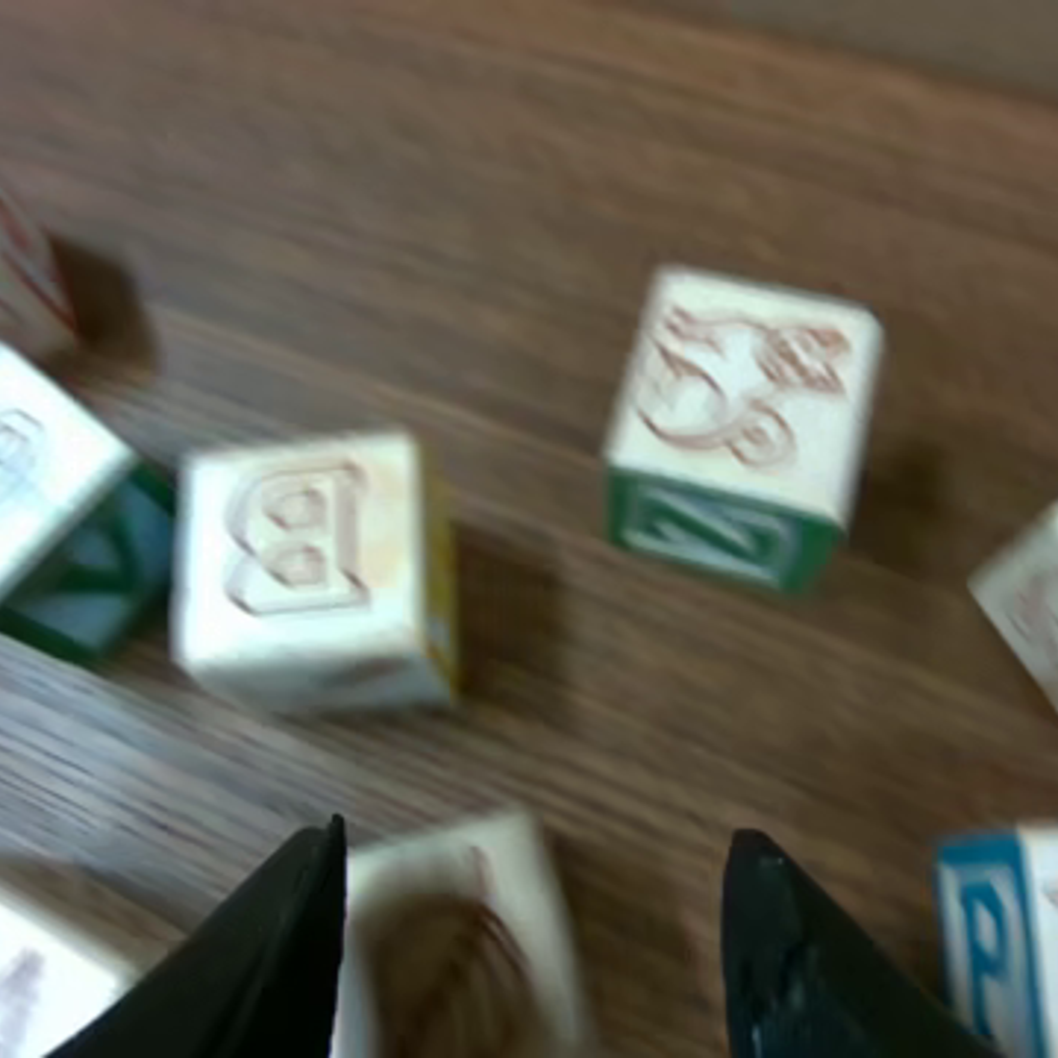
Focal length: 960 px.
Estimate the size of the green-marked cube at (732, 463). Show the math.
Physical size ~ 4.0 cm
Edge pixels: (708, 567), (773, 290)
Apparent size = sqrt((773 - 708)**2 + (567 - 290)**2) = 285 px
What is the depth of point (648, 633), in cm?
14.2
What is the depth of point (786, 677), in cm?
13.9
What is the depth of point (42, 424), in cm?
12.8
